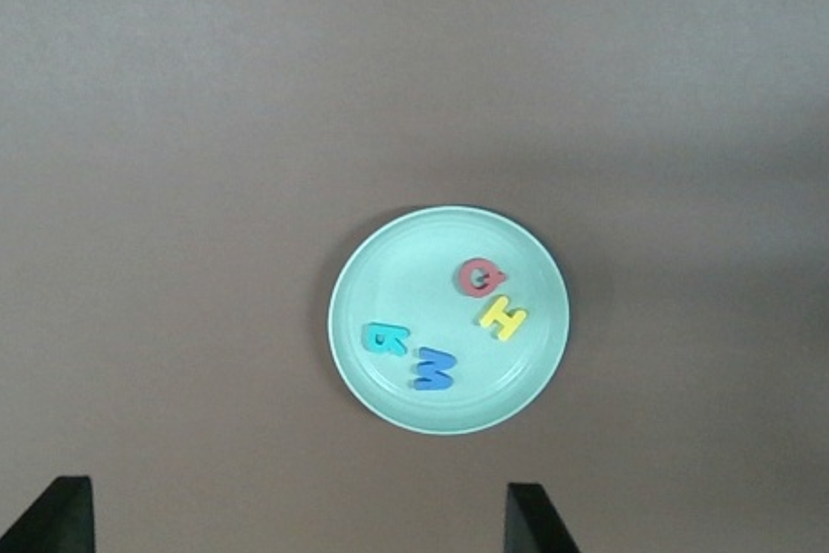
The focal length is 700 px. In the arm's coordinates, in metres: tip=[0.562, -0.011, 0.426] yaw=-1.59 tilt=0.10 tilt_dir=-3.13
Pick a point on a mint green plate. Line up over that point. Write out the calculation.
Mint green plate: pixel (418, 322)
Spot straight below the gripper: (331, 229)
Gap right in the picture ~ 0.073 m
Gap up in the picture ~ -0.083 m
Picture right, in the arm's axes = (cos(yaw), sin(yaw)) = (cos(-1.59), sin(-1.59)) = (-0.019, -1.000)
Picture up, in the arm's axes = (-sin(yaw), cos(yaw)) = (1.000, -0.019)
Move = gap right * picture right + gap up * picture up = 0.073 * (-0.019, -1.000) + (-0.083) * (1.000, -0.019) = (-0.084, -0.071) m
New position = tip + move = (0.562, -0.011) + (-0.084, -0.071) = (0.478, -0.082) m
Distance to move = sqrt((-0.084)**2 + (-0.071)**2) = 0.110 m
Lined up already (within 0.02 m)? 0.110 >= 0.02, so no
